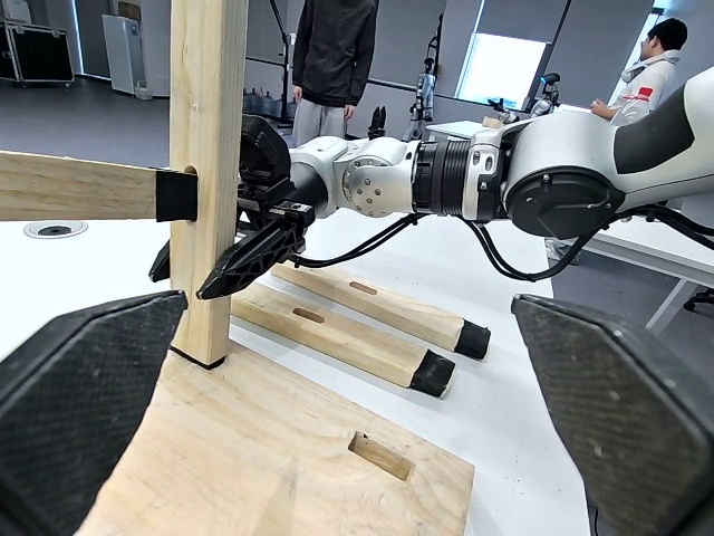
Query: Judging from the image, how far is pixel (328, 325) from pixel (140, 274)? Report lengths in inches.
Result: About 8.6 inches.
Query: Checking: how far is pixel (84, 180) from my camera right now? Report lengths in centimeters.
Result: About 16.6 centimeters.
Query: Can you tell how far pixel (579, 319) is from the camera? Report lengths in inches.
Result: About 2.7 inches.
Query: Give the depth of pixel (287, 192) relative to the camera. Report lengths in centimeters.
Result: About 25.4 centimeters.
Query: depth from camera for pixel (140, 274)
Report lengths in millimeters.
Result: About 354 millimeters.
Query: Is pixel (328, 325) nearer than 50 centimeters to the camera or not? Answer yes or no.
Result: Yes.
